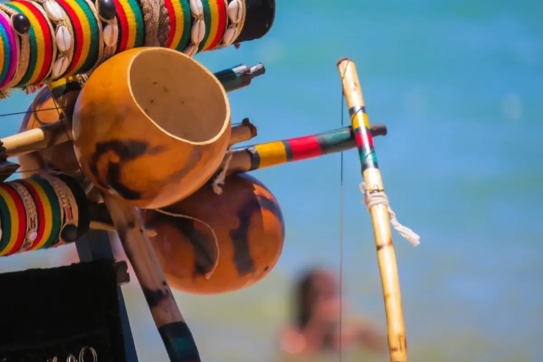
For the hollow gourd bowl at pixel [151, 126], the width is 0.111 metres.
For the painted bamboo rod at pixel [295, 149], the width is 0.019 metres.
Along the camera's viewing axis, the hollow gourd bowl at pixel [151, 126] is 0.771 metres out.
